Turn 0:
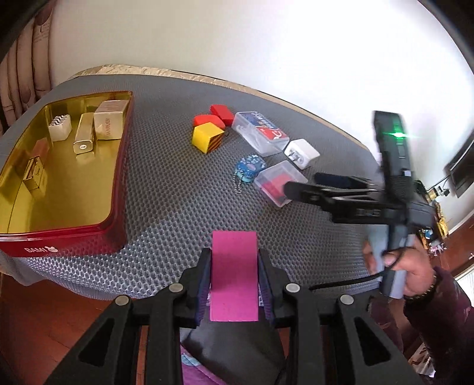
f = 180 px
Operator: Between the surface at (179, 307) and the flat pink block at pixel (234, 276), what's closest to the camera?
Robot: The surface at (179, 307)
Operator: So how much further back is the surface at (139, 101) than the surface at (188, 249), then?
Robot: Approximately 0.113 m
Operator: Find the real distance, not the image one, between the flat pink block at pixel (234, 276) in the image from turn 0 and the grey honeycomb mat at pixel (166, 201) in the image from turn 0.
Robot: Approximately 0.127 m
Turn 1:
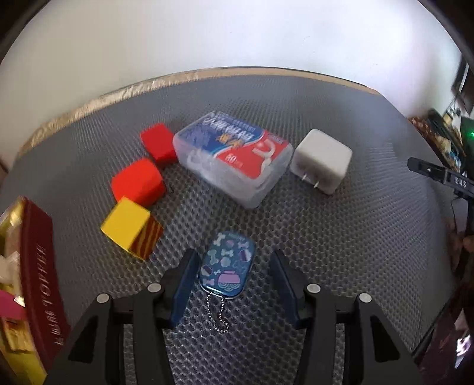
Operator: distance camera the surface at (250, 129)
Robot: Approximately 0.150 m
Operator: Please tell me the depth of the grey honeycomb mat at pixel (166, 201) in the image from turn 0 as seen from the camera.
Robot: Approximately 0.194 m
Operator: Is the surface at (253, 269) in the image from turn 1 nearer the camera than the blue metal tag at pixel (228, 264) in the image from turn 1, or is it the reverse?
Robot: The blue metal tag at pixel (228, 264) in the image from turn 1
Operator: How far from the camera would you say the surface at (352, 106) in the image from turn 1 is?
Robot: Approximately 0.274 m
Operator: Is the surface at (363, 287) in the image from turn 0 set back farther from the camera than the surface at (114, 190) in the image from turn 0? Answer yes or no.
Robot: Yes
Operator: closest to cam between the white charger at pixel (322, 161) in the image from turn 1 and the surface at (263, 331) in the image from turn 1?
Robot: The surface at (263, 331) in the image from turn 1
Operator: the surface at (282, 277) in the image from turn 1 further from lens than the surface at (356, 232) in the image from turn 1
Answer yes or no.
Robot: No
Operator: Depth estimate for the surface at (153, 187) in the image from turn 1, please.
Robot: Approximately 0.141 m
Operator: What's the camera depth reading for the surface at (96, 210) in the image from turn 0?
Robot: Approximately 0.157 m
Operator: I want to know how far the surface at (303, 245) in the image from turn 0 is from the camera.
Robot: Approximately 0.221 m
